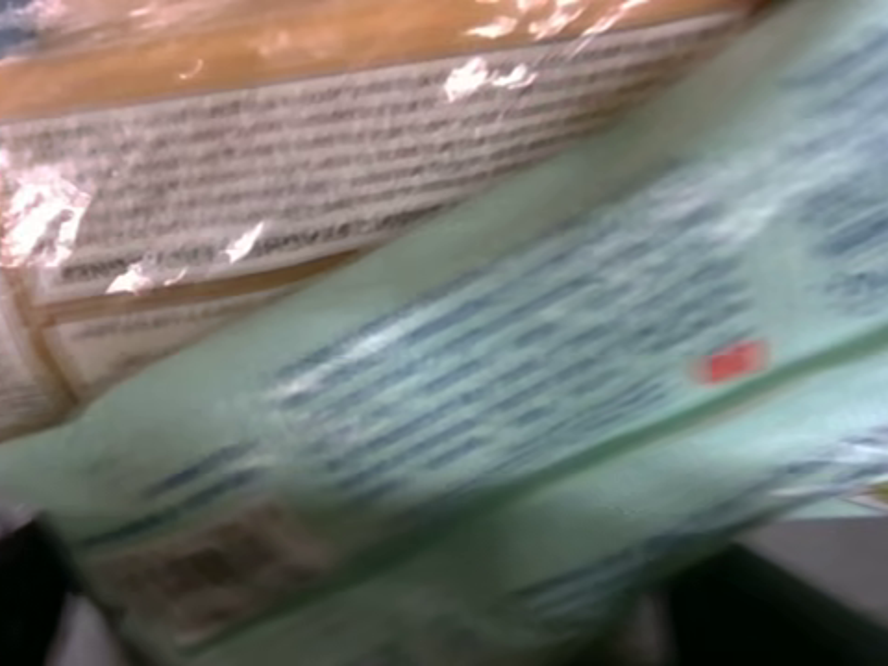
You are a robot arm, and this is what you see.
Distance from the end of the fingers to the teal packet, please. Use mm. Tell me briefly. -> About 51 mm straight-line.
